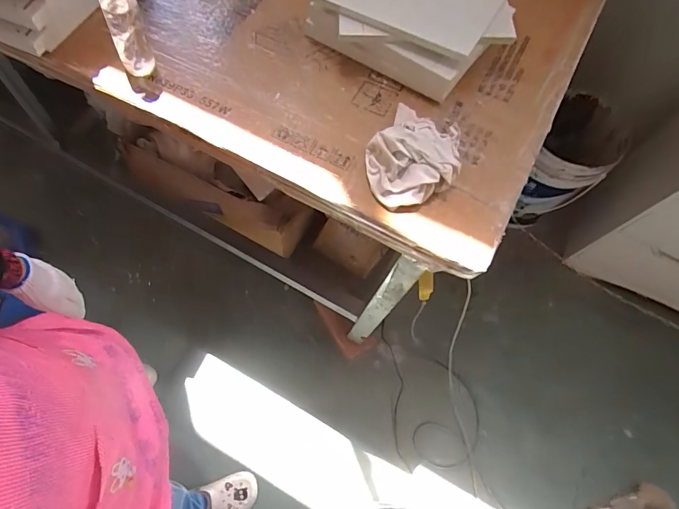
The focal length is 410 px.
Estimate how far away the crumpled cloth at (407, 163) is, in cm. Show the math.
Endpoints: (402, 103), (402, 209)
True span: about 16.2 cm
Span in the image = 209 - 103 = 106 px
Depth = focal length * true span / span in the image = 410 * 16.2 / 106 = 62.7 cm
